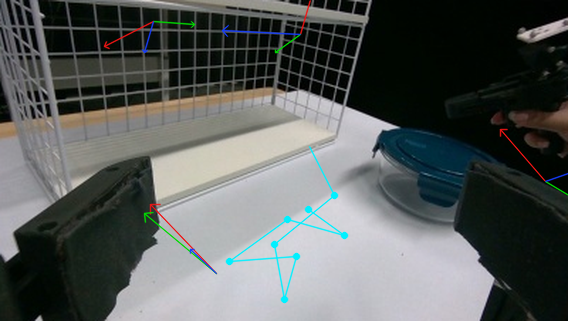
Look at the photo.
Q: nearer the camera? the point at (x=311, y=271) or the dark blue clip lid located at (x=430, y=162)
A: the point at (x=311, y=271)
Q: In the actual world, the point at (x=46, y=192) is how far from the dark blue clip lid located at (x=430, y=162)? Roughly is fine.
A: ~16 in
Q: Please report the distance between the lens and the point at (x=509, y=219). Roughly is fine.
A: ~3 in
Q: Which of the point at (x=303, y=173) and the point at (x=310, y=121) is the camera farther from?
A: the point at (x=310, y=121)
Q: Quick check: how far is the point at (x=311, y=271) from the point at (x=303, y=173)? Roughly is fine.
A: ~7 in
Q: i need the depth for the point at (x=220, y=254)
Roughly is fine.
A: ~11 in
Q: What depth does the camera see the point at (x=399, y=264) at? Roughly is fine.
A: ~12 in
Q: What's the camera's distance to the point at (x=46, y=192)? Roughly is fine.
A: ~12 in
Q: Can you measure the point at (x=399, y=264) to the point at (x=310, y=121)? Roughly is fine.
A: ~14 in
